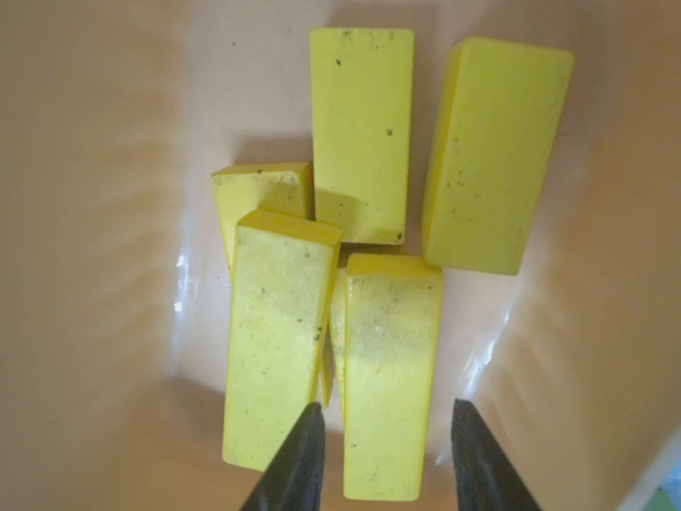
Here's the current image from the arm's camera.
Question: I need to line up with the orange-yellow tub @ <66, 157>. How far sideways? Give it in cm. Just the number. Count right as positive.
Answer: -8.3

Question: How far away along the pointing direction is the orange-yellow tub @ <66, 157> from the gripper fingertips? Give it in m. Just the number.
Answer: 0.022

